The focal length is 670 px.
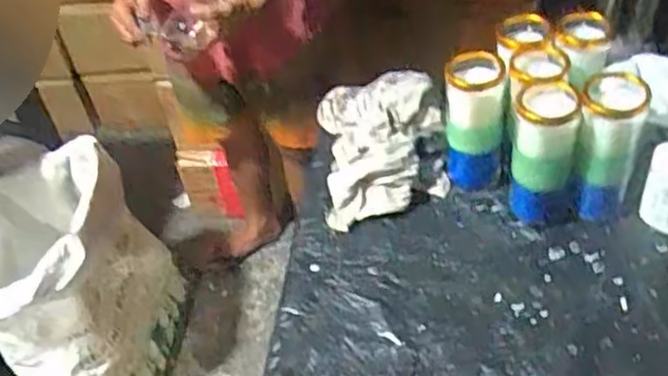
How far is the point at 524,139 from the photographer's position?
0.81m

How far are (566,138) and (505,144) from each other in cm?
11.2

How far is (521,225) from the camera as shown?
882mm

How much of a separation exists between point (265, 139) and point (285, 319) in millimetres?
770

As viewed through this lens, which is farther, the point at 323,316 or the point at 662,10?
the point at 662,10

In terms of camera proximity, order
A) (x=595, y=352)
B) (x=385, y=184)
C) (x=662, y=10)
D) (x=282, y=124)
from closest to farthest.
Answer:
(x=595, y=352)
(x=385, y=184)
(x=282, y=124)
(x=662, y=10)

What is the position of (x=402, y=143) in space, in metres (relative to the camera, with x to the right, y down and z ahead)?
(0.092, -0.060, 0.914)

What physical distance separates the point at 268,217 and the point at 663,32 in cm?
164.9

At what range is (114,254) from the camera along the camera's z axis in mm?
1355

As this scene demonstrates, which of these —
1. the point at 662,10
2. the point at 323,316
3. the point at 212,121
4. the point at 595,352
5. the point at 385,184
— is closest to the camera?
the point at 595,352

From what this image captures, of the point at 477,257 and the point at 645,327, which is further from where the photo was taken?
the point at 477,257

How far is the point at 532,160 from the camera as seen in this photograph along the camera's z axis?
0.82 m

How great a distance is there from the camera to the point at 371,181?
89.8 cm

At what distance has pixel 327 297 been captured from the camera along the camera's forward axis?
2.742 feet

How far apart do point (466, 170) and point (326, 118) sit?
0.25m

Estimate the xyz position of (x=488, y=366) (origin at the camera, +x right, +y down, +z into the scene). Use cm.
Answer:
(16.9, 19.6, 73.9)

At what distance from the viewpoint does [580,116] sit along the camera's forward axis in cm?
76.5

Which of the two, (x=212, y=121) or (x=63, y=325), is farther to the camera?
(x=212, y=121)

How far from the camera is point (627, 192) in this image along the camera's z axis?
0.87 meters

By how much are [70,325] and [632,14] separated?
1940mm

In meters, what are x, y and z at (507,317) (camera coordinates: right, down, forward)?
(0.201, 0.150, 0.784)

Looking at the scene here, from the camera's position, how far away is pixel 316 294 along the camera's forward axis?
83.8 centimetres

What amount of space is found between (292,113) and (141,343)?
65.7 centimetres
